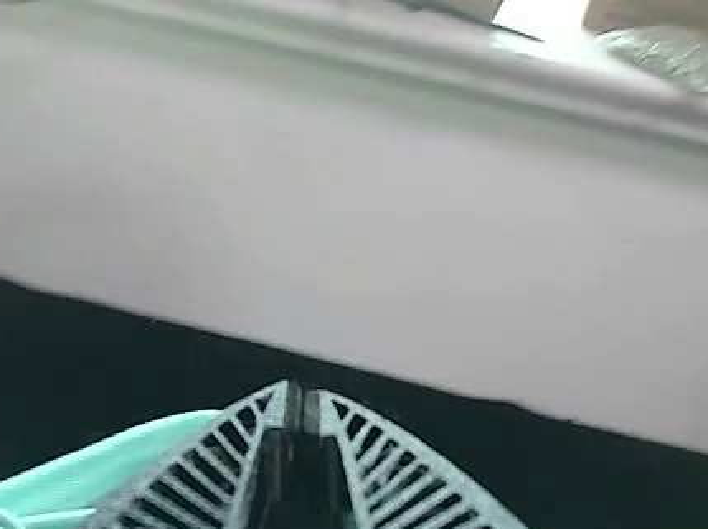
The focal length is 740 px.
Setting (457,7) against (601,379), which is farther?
(601,379)

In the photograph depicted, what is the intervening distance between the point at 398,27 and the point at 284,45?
74 mm

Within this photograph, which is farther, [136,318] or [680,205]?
[136,318]

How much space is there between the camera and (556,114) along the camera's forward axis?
422mm

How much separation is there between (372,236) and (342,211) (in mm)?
27

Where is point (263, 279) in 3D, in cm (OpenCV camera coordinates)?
(-6.6, 1.1, 54.3)

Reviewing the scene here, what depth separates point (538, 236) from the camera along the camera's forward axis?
47.8 centimetres

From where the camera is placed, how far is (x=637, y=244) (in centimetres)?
46.7

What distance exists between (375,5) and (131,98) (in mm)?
181

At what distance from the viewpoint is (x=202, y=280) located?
1.823 ft

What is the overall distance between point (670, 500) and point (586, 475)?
59mm

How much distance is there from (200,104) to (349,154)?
9.9 cm

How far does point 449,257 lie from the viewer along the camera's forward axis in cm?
50.1

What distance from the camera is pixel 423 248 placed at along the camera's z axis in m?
0.50

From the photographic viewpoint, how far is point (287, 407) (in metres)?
0.13

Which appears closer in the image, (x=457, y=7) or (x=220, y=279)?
(x=457, y=7)

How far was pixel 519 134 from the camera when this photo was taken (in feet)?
1.44

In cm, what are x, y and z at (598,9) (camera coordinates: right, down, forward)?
(12.1, -12.7, 37.4)

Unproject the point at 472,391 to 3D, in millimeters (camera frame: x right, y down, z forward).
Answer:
(90, 97, 560)

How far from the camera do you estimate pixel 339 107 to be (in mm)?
454

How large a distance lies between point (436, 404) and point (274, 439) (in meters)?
0.45
